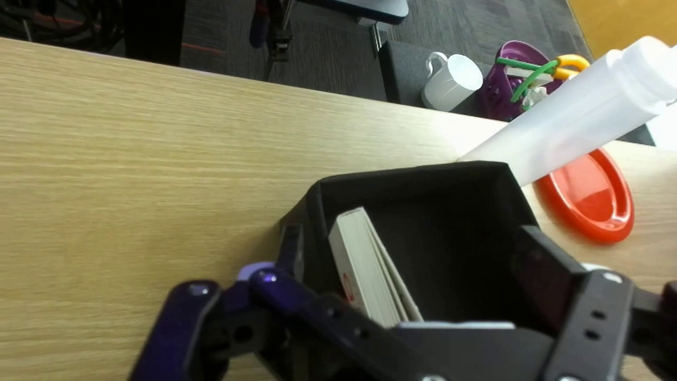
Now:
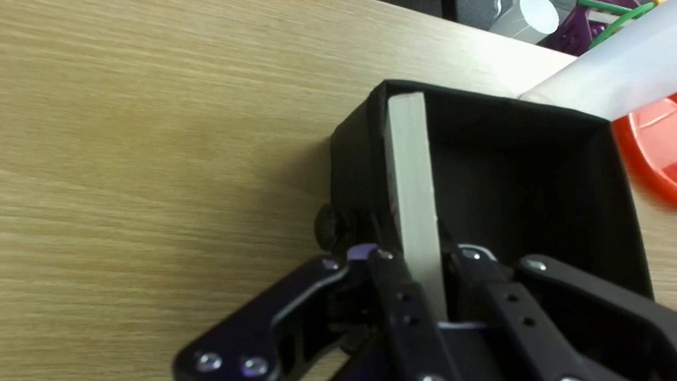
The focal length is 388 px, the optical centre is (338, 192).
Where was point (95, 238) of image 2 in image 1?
[84, 351]
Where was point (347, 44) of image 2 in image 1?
[302, 134]
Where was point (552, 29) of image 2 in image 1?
[478, 86]
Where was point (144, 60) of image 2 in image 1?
[120, 173]
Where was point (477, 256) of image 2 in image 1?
on the gripper
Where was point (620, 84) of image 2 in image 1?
[532, 154]
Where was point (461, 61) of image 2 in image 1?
[402, 137]
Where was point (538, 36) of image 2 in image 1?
[466, 92]
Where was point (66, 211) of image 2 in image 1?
[54, 329]
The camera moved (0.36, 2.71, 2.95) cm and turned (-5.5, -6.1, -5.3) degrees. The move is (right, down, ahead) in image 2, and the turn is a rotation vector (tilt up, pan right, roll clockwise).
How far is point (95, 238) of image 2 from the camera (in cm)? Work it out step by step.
In image 1: (84, 351)
Lens distortion: small
With the camera's turn undone = (84, 351) rotated by (5.5, 6.1, 5.3) degrees = (135, 281)
Disparity in y = 281 - 238 = 43 px
Pixels from centre = 281 - 192 = 89 px
Depth = (focal length · move down - pixels from centre · move ahead) / disparity = (388 · 2.71 - 89 · 2.95) / 43 = (1051.48 - 262.55) / 43 = 788.93 / 43 = 18.3 cm
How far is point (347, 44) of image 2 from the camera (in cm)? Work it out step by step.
In image 1: (302, 134)
Lens distortion: small
With the camera's turn undone = (302, 134) rotated by (5.5, 6.1, 5.3) degrees = (350, 94)
Disparity in y = 94 - 44 = 50 px
Pixels from centre = 94 - 192 = -98 px
Depth = (focal length · move down - pixels from centre · move ahead) / disparity = (388 · 2.71 - (-98) · 2.95) / 50 = (1051.48 - (-289.1)) / 50 = 1340.58 / 50 = 26.8 cm
